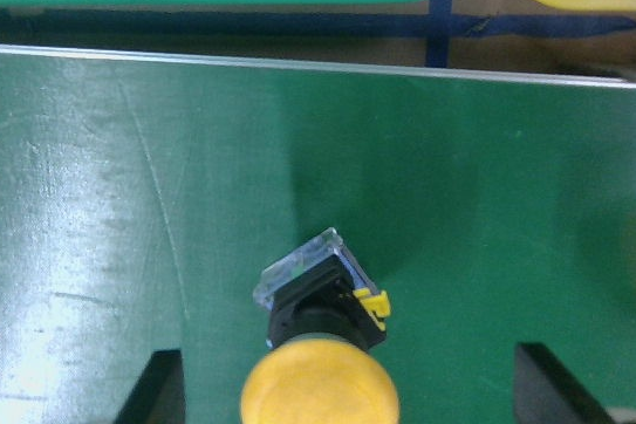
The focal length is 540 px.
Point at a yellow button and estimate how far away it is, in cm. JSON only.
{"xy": [319, 390], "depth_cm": 13.7}
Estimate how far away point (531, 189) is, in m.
0.188
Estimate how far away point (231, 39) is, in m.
0.242
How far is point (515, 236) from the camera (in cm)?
19.2
